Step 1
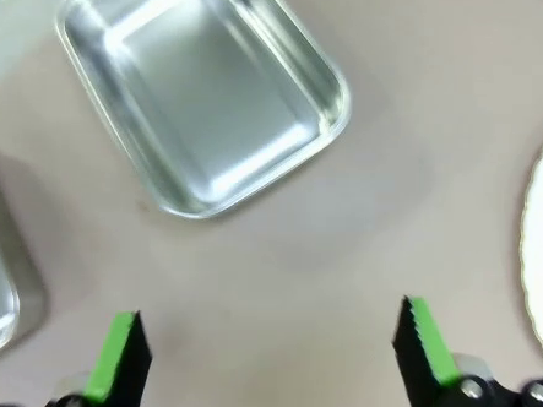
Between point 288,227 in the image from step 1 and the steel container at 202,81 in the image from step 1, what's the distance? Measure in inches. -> 4.6
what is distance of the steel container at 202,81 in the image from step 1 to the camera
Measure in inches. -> 11.9
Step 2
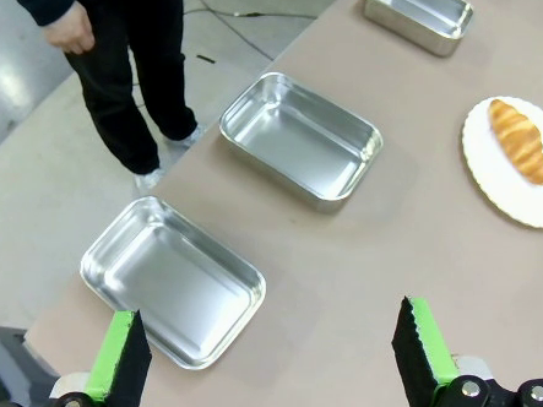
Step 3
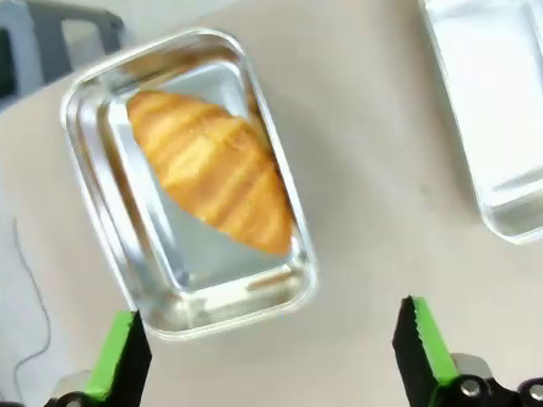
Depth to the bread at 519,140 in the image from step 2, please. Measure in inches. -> 22.7
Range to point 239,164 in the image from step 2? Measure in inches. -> 22.8
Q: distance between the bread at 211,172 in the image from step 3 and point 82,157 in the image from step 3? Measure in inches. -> 3.4
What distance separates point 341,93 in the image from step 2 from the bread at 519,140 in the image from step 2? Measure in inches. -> 10.8
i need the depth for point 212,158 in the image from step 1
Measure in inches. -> 11.7
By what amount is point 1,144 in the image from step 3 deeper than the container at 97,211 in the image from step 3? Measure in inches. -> 2.0
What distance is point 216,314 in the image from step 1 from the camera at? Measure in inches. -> 11.4
